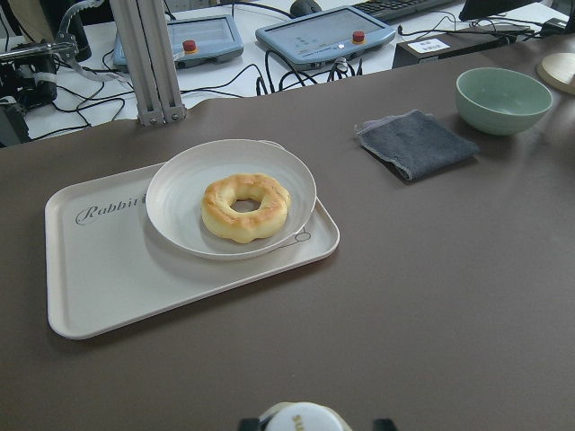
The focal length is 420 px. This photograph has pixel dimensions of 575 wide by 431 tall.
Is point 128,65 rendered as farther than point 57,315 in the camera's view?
Yes

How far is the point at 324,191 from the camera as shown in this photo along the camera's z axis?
1.758 ft

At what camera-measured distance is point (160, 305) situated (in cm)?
41.6

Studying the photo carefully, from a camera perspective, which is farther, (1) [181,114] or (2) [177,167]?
(1) [181,114]

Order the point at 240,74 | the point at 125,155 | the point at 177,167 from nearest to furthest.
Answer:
1. the point at 177,167
2. the point at 125,155
3. the point at 240,74

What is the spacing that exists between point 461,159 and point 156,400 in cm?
47.3

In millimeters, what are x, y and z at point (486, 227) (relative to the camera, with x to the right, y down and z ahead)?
(235, 12, 495)

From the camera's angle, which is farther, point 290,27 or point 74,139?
point 290,27

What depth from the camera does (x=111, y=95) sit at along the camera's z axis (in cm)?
89.4

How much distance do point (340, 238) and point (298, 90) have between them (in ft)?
1.092

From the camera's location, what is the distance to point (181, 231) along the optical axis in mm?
480

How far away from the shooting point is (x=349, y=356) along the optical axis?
383 mm

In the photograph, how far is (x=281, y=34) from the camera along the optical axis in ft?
3.412

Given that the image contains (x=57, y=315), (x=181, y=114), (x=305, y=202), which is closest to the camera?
(x=57, y=315)

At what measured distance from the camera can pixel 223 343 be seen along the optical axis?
392mm

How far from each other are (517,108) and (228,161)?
448 mm

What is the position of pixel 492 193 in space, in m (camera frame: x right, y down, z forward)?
(0.263, -0.031, 0.536)

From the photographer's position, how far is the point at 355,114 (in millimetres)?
659

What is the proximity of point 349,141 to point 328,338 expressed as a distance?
317 mm

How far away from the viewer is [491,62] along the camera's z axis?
785mm

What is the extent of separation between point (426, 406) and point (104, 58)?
3.341 ft

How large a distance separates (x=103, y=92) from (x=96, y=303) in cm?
63.9

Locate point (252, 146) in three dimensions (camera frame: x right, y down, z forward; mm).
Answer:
(-47, -96, 561)
